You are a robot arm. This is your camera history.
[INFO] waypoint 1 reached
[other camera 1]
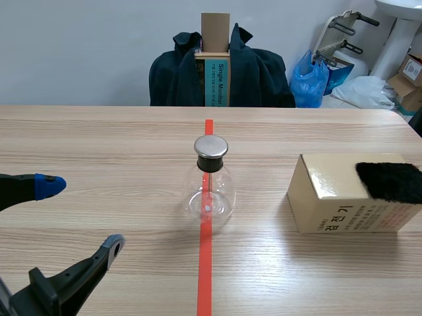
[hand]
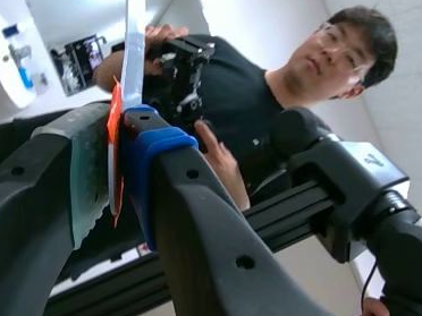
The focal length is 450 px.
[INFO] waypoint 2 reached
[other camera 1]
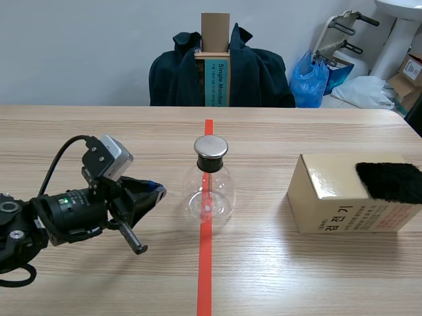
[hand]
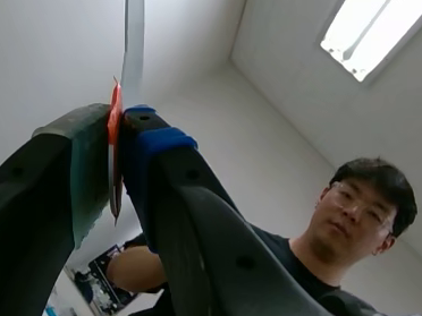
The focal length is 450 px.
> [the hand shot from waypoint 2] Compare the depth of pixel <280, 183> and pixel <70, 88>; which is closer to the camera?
pixel <70, 88>
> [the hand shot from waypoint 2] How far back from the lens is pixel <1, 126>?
168 cm
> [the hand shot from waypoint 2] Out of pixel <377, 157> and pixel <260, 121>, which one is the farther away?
pixel <260, 121>
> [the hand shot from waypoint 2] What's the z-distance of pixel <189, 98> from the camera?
263 cm
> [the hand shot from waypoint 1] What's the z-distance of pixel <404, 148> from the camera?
230 cm
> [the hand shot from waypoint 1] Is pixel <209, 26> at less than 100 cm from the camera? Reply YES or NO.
NO
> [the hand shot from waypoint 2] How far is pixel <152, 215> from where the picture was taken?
11 cm
